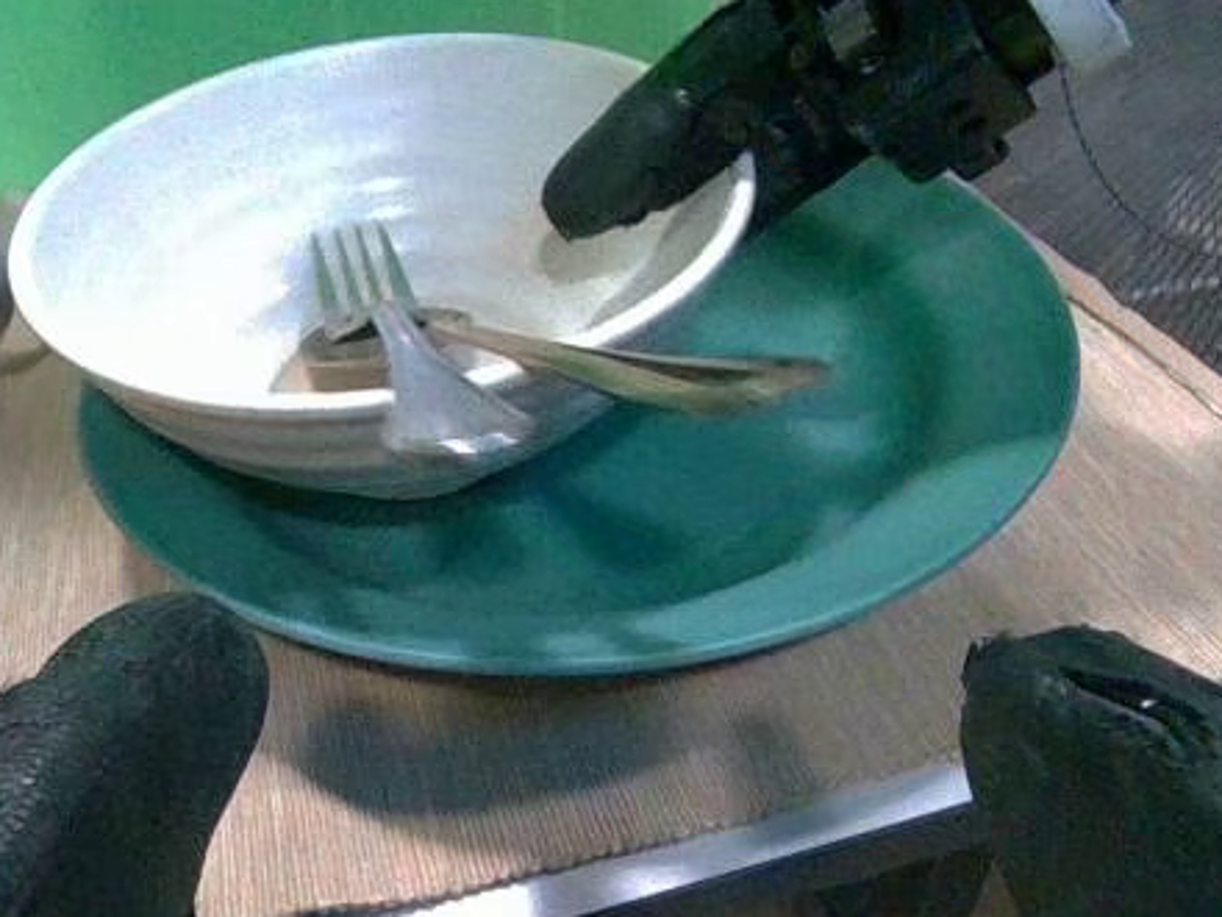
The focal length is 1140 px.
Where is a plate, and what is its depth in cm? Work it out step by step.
Position in the image: (665, 540)
Opposite edges: (199, 586), (1074, 331)
Size in the image = √((1074 − 199)² + (586 − 331)²) = 911 px
True size ≈ 18.8 cm
Depth = focal length × true size ÷ size in the image = 1140 × 18.8 ÷ 911 = 23.5 cm
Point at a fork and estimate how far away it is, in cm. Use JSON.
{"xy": [442, 415], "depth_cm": 19.4}
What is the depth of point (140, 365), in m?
0.252
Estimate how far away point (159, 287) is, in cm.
27.1
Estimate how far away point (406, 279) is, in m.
0.293
